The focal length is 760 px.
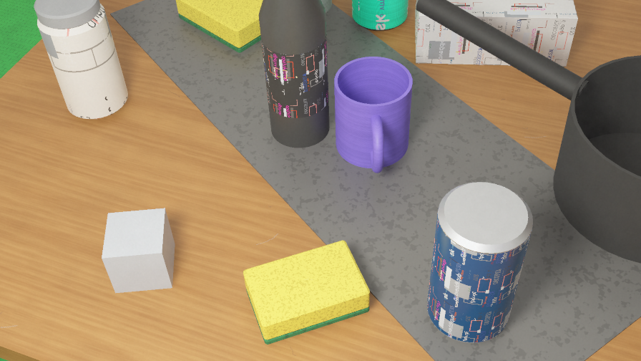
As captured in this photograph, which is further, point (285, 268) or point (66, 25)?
point (66, 25)

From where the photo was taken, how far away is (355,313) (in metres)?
0.618

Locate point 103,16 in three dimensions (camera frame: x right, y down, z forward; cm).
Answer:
(-21.1, -15.9, 73.9)

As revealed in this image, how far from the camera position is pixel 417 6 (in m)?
0.723

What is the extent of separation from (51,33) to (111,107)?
0.104m

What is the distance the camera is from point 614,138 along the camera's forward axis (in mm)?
748

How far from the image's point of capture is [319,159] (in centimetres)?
74.8

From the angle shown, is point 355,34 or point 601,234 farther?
point 355,34

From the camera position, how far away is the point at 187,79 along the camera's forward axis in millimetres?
841

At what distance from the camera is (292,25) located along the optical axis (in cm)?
65.7

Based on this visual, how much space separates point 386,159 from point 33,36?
1.651 m

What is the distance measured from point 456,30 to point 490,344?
29.1cm

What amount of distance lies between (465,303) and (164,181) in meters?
0.324

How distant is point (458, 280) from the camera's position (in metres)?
0.546

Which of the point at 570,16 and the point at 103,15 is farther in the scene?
the point at 570,16

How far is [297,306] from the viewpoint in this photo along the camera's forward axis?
1.955ft

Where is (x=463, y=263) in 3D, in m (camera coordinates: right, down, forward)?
(0.099, 0.057, 0.530)

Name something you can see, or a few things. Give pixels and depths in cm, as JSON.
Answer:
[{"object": "block", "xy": [139, 251], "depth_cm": 61.7}, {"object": "sponge", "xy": [306, 291], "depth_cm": 60.5}, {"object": "box", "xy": [507, 16], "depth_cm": 79.5}, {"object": "jar", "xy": [82, 56], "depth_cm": 73.8}]
